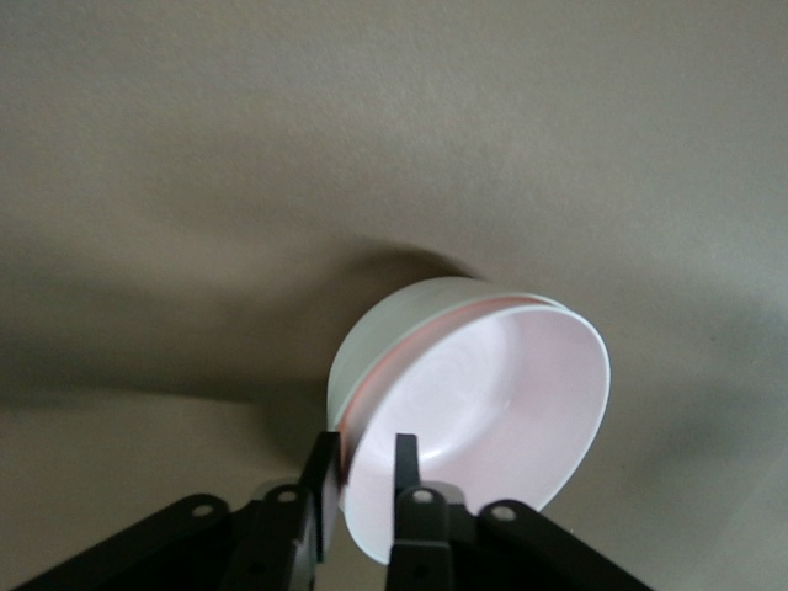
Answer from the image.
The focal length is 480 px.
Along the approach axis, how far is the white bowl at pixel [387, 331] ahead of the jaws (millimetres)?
8mm
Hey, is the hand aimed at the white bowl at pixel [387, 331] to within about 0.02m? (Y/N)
N
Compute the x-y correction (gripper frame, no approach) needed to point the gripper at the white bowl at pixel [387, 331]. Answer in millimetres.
7mm to the right, then 51mm up
